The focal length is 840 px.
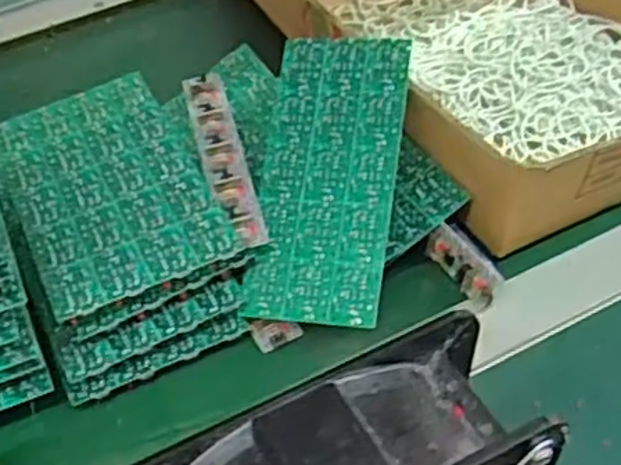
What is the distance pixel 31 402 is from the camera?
0.436m

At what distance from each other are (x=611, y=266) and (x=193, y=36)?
15.76 inches

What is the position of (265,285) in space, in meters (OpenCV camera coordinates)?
(-0.026, 0.030, 0.472)

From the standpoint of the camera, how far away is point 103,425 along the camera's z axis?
44.3cm

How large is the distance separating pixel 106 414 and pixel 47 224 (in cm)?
11.3

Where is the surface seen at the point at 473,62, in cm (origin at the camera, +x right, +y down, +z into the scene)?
(12.0, -12.5, 62.8)

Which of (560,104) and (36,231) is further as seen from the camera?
(560,104)

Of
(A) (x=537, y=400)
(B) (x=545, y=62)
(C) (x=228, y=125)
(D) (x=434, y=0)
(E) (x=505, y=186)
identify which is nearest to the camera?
(A) (x=537, y=400)

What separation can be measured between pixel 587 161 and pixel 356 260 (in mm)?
142

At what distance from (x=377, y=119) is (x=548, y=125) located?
145mm

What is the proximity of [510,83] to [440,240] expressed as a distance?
0.163 m

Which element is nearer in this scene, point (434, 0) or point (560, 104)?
point (560, 104)

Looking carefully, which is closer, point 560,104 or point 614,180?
point 614,180

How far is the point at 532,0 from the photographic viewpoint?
708 mm

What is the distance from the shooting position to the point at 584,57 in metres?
0.624

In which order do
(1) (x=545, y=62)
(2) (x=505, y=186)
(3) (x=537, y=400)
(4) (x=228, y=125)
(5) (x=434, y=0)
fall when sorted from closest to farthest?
(3) (x=537, y=400), (2) (x=505, y=186), (4) (x=228, y=125), (1) (x=545, y=62), (5) (x=434, y=0)

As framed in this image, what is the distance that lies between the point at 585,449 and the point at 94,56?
0.489 m

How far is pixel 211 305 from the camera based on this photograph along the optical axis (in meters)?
0.461

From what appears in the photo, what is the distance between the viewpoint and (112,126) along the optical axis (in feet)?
1.740

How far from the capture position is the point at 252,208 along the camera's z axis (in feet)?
1.603

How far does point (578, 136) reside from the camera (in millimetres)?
574

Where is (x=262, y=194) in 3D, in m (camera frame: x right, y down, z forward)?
(-0.029, -0.022, 0.497)

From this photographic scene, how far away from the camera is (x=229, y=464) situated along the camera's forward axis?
253 mm
